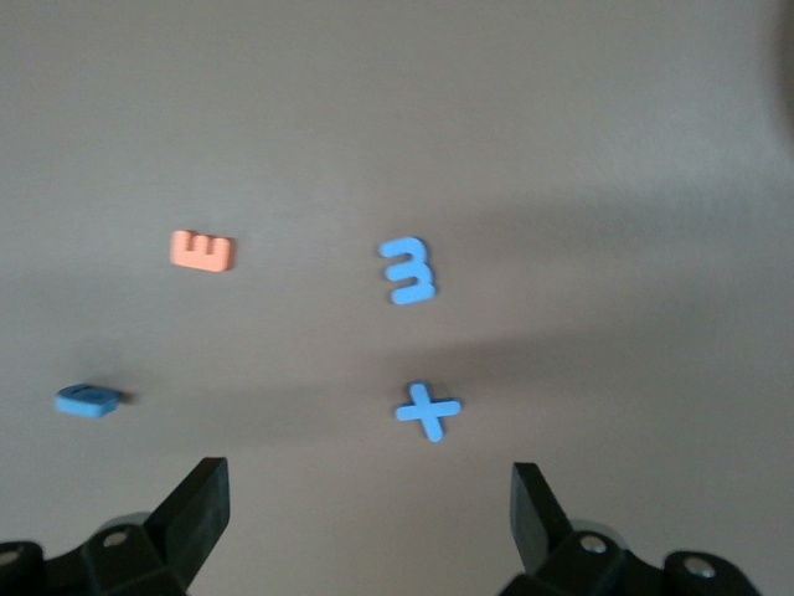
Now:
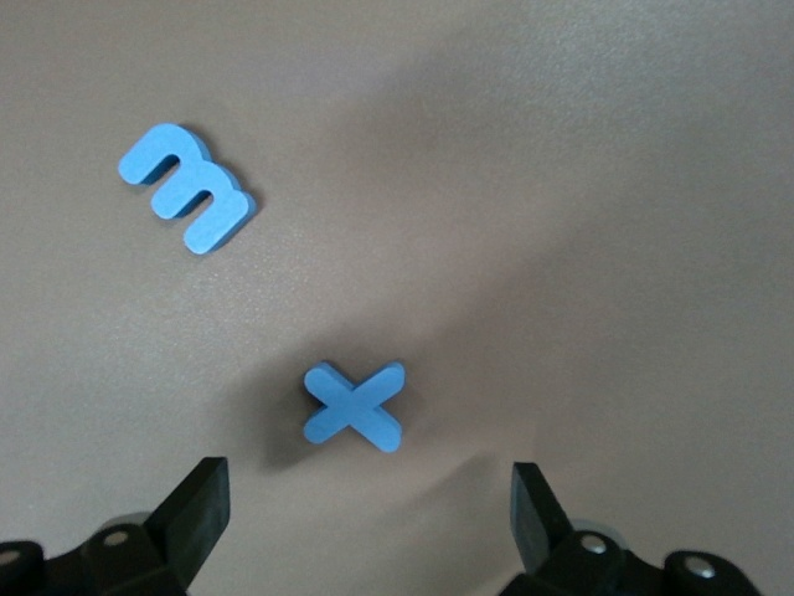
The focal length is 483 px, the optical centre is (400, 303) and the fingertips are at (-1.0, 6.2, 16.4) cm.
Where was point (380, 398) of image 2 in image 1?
[442, 413]
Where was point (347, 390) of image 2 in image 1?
[429, 402]
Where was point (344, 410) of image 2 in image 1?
[421, 410]
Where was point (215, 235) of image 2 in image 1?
[408, 299]
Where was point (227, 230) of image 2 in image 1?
[414, 300]
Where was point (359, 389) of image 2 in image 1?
[434, 403]
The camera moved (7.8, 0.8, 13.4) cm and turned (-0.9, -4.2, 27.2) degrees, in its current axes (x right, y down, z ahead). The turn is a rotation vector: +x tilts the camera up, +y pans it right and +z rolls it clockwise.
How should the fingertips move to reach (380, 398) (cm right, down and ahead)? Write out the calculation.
Match in image 1: (442, 413)
Lens distortion: small
Corrected for the turn = (442, 413) rotated by (0.9, 4.2, -27.2) degrees = (521, 367)
Shift in x = 521 - 380 = 141 px
Pixels from centre = 521 - 400 = 121 px
Depth = (focal length * move right - pixels from centre * move ahead) / shift = (483 * 7.8 - 121 * 13.4) / 141 = (3767.4 - 1621.4) / 141 = 2146 / 141 = 15.2 cm
Right of the camera = (x - centre x) * depth / focal length = (380 - 400) * 15.2 / 483 = -0.6 cm
Down from the camera = (y - centre y) * depth / focal length = (398 - 303) * 15.2 / 483 = 3.0 cm
Offset = (right, down, depth) - fingertips = (-0.6, 3.0, 15.2) - (-1.0, 6.2, 16.4) = (0.4, -3.2, -1.2) cm
Between the fingers? no
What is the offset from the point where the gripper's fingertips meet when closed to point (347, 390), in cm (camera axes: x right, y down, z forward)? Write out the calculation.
Match in image 1: (429, 402)
Lens distortion: small
Corrected for the turn = (429, 402) rotated by (0.9, 4.2, -27.2) degrees = (504, 363)
Shift in x = 504 - 347 = 157 px
Pixels from centre = 504 - 400 = 104 px
Depth = (focal length * move right - pixels from centre * move ahead) / shift = (483 * 7.8 - 104 * 13.4) / 157 = (3767.4 - 1393.6) / 157 = 2373.8 / 157 = 15.1 cm
Right of the camera = (x - centre x) * depth / focal length = (347 - 400) * 15.1 / 483 = -1.7 cm
Down from the camera = (y - centre y) * depth / focal length = (390 - 303) * 15.1 / 483 = 2.7 cm
Offset = (right, down, depth) - fingertips = (-1.7, 2.7, 15.1) - (-1.0, 6.2, 16.4) = (-0.7, -3.5, -1.3) cm
Between the fingers? no
